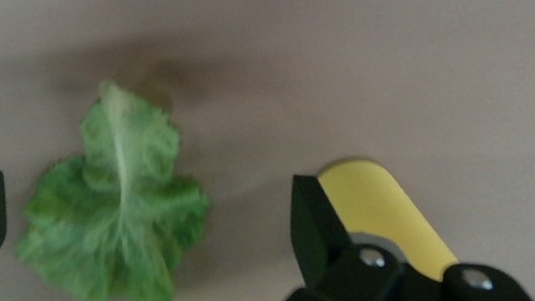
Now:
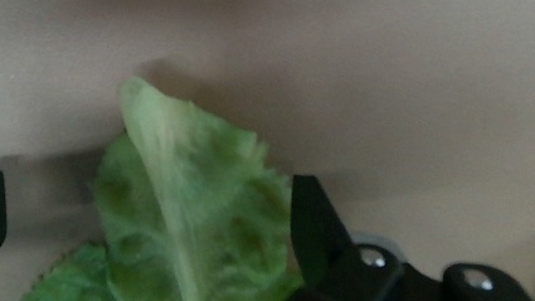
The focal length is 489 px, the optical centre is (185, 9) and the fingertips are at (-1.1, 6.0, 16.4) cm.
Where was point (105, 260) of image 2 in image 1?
[82, 164]
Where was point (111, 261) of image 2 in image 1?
[86, 165]
